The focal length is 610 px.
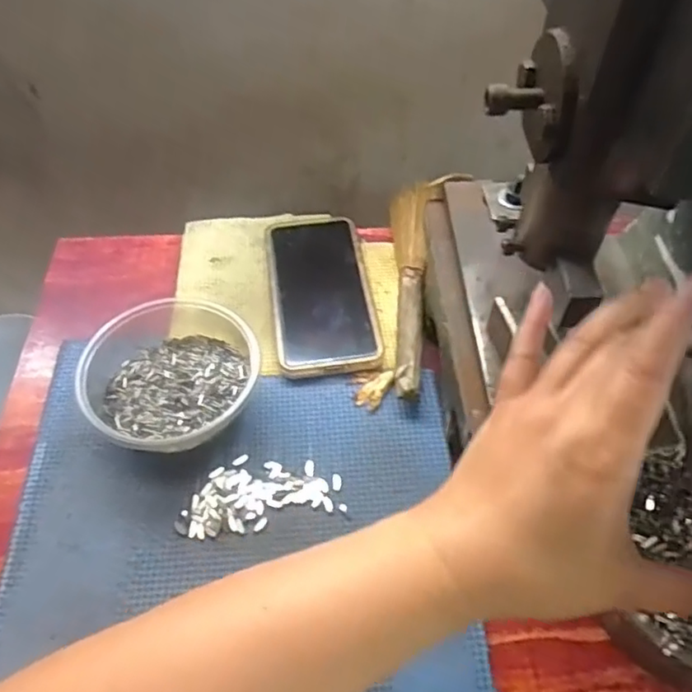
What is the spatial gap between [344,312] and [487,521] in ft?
0.84

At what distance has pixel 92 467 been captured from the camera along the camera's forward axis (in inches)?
16.01

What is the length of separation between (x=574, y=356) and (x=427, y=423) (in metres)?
0.17

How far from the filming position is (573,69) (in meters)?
0.26

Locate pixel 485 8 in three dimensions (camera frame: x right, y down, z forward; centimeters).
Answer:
(11.9, -28.7, 52.4)

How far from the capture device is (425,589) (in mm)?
237

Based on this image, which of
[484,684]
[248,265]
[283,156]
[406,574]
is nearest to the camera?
[406,574]

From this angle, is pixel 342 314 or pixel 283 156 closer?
pixel 342 314

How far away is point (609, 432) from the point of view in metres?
0.23

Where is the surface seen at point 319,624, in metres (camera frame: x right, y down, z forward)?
(-0.010, 0.107, 0.238)

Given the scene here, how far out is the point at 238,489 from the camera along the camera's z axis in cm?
39.0

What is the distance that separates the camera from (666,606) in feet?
0.82

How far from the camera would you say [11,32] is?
0.62 metres

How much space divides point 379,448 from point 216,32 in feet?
1.47

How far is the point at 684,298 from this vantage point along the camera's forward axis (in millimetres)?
239

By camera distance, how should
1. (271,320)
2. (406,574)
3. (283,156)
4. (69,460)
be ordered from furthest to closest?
(283,156) → (271,320) → (69,460) → (406,574)

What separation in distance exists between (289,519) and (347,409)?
87 mm

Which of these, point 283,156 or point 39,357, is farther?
point 283,156

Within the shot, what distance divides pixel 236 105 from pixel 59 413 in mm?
389

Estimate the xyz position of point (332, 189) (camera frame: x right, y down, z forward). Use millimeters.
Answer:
(-16, -183, 721)

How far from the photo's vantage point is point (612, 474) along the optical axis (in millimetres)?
232

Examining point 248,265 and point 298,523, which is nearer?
point 298,523

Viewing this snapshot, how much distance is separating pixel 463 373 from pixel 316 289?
162 millimetres
